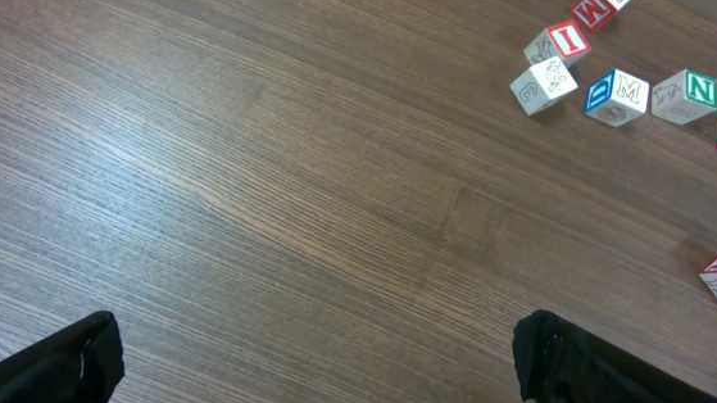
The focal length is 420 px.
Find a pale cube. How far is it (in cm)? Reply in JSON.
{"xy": [620, 90], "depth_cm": 32.0}
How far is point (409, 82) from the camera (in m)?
0.33
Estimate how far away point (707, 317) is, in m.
0.31
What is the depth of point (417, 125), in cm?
31.7
